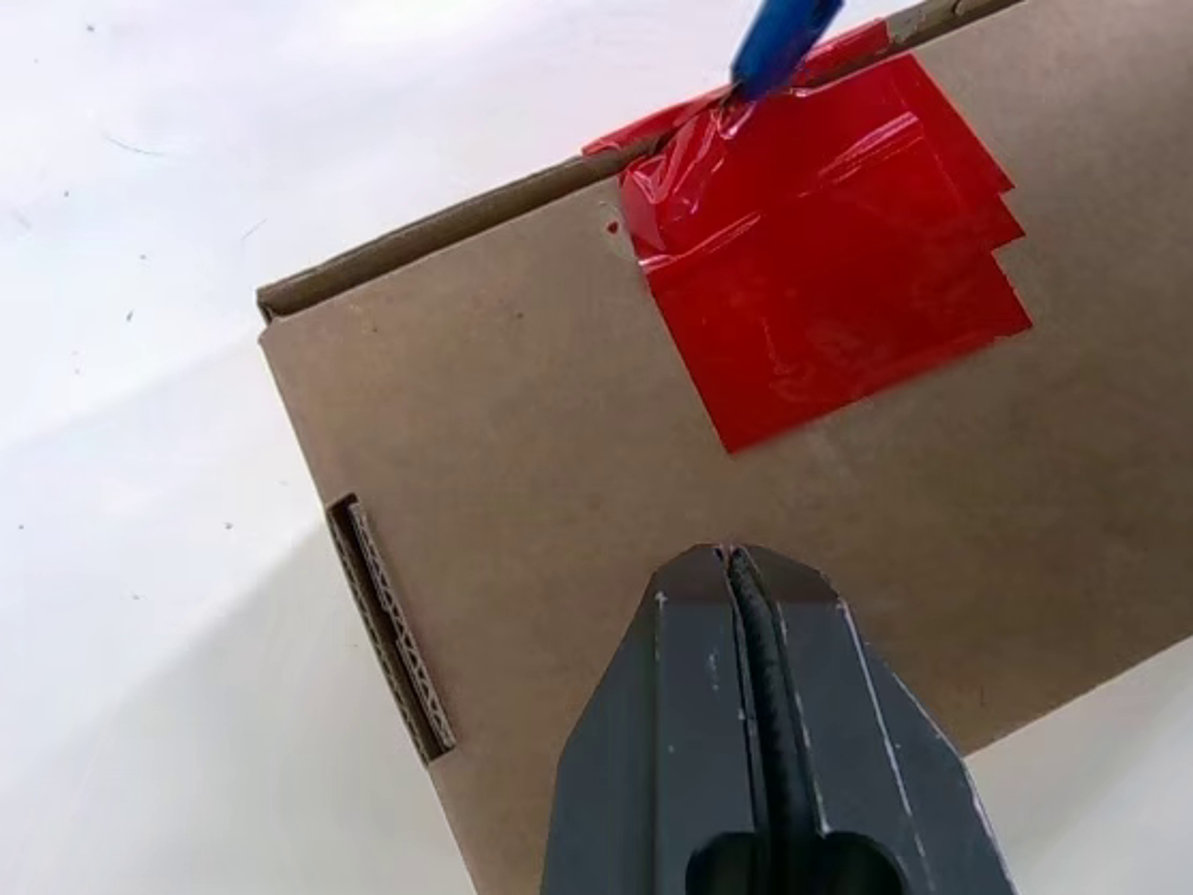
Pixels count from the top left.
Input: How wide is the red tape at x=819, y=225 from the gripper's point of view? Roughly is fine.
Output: 50 millimeters
